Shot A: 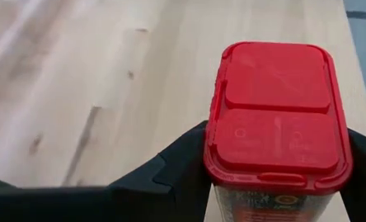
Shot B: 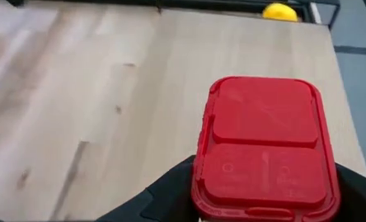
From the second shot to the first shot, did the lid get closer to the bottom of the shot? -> No.
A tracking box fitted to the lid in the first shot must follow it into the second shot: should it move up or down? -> Down.
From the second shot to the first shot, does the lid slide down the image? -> No.
